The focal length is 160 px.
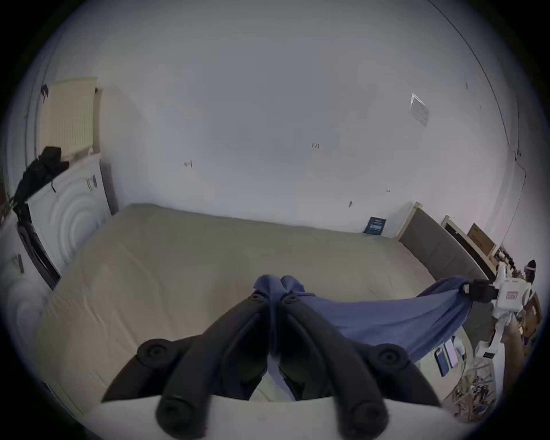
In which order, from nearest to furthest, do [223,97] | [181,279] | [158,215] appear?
1. [181,279]
2. [223,97]
3. [158,215]

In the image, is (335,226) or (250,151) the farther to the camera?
(335,226)

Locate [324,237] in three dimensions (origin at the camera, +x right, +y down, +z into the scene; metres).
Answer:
(0.286, 0.101, 0.922)

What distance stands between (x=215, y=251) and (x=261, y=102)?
2.321ft

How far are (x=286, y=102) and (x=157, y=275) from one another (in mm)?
912

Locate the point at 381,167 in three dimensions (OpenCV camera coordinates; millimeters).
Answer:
(669, -337, 854)

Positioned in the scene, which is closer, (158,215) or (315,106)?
(315,106)

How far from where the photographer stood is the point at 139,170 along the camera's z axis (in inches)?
28.32

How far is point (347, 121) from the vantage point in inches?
27.65

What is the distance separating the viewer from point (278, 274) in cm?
61.9

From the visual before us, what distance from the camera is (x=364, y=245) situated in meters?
0.94

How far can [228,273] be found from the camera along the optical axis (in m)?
0.57

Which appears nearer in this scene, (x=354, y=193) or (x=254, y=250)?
(x=254, y=250)

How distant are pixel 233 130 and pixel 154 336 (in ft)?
2.86

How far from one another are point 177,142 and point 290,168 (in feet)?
2.03

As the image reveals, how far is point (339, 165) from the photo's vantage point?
83.5 centimetres

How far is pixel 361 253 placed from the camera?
848mm

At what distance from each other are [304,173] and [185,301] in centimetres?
79.7

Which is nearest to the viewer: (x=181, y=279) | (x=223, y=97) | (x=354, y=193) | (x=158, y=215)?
(x=181, y=279)

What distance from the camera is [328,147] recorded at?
2.548 ft

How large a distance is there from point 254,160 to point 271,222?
0.37 metres

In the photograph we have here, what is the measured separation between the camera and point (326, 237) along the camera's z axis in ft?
3.04

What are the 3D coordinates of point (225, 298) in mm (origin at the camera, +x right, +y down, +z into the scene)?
(-165, 255, 479)
